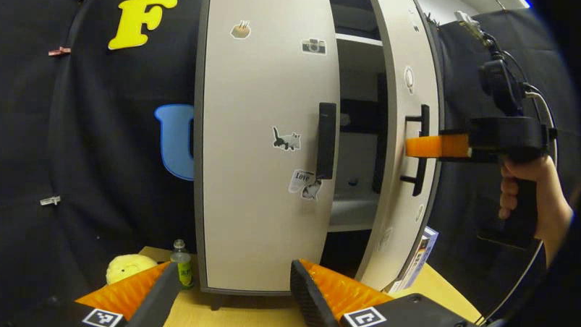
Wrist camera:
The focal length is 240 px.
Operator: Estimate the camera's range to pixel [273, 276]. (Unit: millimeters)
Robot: Somewhere near 476 mm.
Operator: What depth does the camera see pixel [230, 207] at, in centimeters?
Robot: It's roughly 43.2 cm from the lens.
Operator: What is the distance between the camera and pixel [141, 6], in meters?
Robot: I'd say 0.605 m.
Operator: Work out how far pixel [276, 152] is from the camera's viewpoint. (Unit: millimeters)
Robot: Maybe 421 mm.
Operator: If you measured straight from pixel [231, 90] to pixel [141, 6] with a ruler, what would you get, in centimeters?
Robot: 80.6 cm
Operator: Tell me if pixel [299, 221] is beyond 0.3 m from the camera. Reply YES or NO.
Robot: YES
